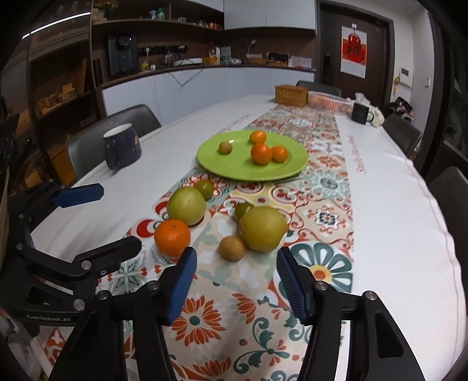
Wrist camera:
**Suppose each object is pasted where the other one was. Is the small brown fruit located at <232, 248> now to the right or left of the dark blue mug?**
left

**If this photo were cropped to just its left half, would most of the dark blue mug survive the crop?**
yes

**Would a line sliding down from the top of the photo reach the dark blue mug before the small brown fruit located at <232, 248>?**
yes

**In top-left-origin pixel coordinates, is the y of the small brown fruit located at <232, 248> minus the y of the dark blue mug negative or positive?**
positive

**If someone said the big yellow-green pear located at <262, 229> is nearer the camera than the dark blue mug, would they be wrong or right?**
right

